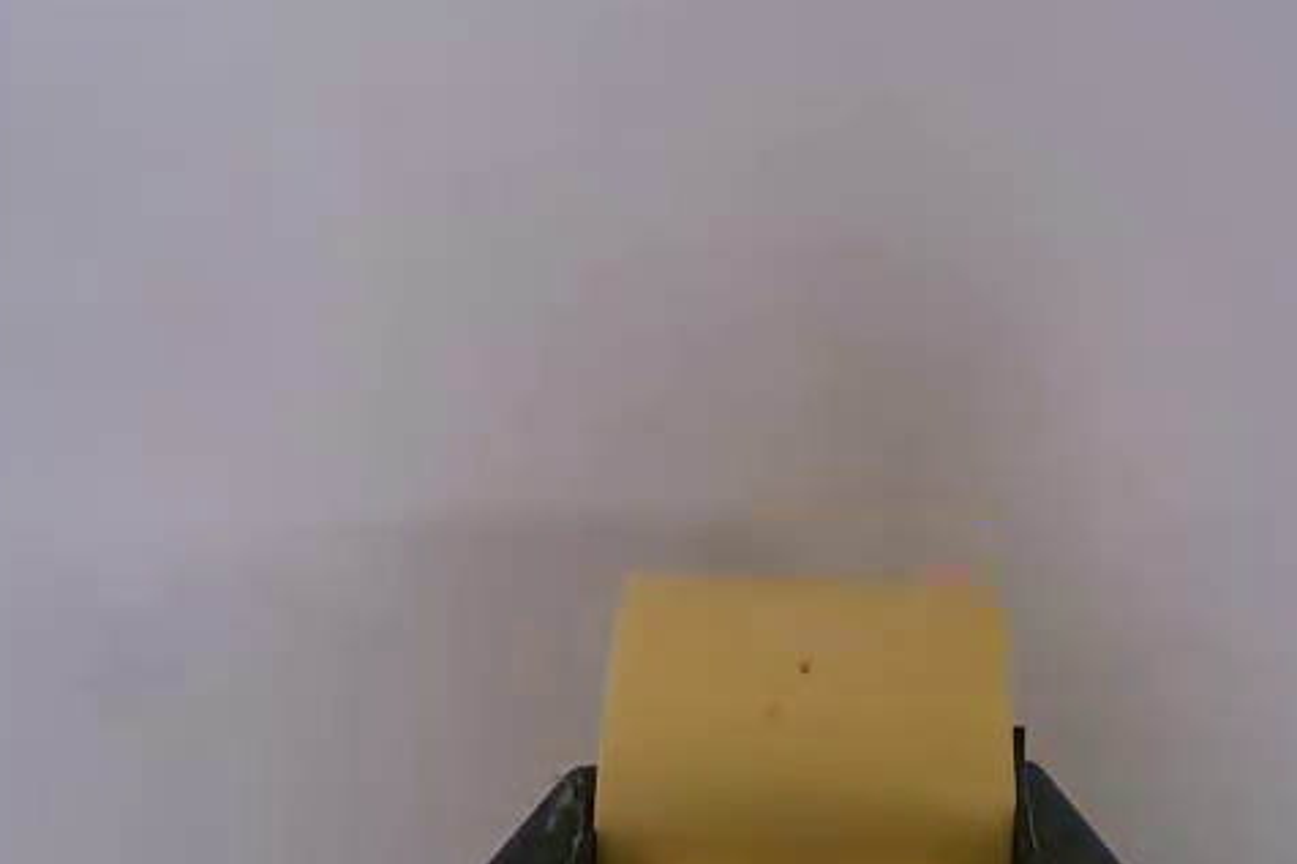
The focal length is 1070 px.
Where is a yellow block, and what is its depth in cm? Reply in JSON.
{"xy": [802, 808], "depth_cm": 8.2}
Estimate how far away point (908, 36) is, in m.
0.121
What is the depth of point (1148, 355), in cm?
11.9
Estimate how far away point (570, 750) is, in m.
0.125
